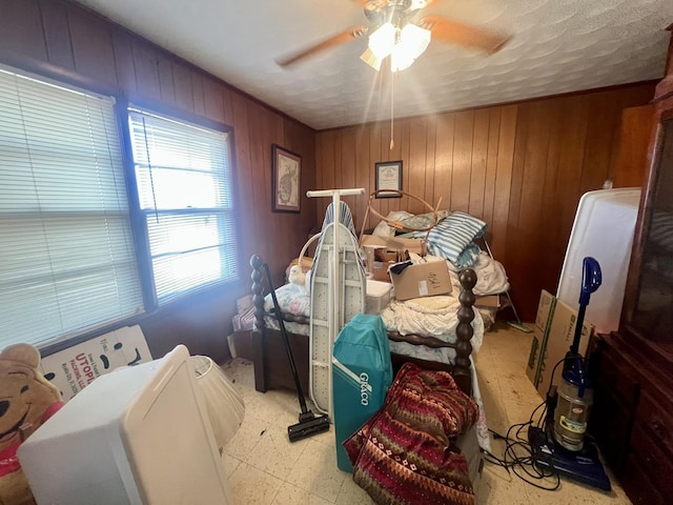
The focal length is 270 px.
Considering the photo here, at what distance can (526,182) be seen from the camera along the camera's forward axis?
2795 mm

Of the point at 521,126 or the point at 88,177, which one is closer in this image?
the point at 88,177

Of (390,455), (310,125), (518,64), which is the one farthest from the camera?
(310,125)

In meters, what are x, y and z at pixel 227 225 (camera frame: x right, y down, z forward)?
(-0.96, -0.24, 2.39)

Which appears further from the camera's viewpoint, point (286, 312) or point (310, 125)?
point (310, 125)

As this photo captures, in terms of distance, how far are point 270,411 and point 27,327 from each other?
1.34 m

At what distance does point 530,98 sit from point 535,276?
1790mm

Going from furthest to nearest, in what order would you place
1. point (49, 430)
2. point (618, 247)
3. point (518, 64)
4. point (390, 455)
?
1. point (518, 64)
2. point (618, 247)
3. point (390, 455)
4. point (49, 430)

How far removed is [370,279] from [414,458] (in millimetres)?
1157

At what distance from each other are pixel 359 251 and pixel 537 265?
94.0 inches

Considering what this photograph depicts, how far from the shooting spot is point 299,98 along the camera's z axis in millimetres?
2576

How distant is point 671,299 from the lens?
1217 millimetres

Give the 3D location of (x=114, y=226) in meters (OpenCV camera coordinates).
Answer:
(-1.32, -0.15, 1.61)

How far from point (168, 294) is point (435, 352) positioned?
1.82m

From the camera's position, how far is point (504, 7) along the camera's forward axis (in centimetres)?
140

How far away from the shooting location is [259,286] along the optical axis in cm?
186

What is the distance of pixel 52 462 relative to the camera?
2.30ft

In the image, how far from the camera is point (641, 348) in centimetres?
126

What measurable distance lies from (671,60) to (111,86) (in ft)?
9.95

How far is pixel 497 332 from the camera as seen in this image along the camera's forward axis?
111 inches

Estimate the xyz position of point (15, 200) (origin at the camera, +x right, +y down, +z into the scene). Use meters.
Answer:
(-1.46, -0.24, 1.23)

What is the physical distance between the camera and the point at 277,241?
3000 mm

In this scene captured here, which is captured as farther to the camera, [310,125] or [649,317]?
[310,125]
